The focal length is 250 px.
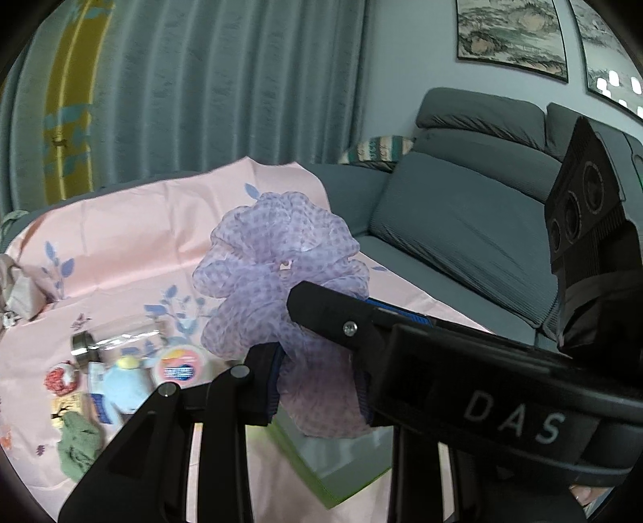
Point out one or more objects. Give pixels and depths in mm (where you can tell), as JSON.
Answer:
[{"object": "pink-orange lid", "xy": [181, 366], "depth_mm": 187}, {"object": "light blue plush toy", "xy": [125, 386]}, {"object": "green cloth wad", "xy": [78, 447]}, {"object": "metal cap", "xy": [82, 349]}, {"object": "box", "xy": [322, 471], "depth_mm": 197}, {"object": "pink sheet", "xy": [133, 229], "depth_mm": 444}]

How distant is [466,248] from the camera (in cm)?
63.3

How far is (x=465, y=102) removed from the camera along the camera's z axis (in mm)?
666

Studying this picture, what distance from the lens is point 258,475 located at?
0.630ft

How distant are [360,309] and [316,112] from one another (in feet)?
4.468

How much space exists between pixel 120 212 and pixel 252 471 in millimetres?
572

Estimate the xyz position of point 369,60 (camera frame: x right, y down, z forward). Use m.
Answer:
(0.301, -1.273, 1.090)

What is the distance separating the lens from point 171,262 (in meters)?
0.516

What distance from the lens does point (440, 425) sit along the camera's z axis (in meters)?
0.045

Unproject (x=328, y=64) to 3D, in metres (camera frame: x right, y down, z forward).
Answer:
(0.047, -1.122, 1.015)

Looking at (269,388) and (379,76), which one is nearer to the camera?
(269,388)

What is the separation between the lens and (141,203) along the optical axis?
45.9 cm

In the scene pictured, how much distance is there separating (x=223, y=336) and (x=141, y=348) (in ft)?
1.038

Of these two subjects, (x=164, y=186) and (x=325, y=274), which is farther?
(x=164, y=186)

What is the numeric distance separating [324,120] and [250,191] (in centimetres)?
88.8

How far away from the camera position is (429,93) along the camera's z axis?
0.787 metres

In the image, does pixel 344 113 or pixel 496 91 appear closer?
pixel 496 91

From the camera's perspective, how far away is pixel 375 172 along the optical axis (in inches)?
37.86
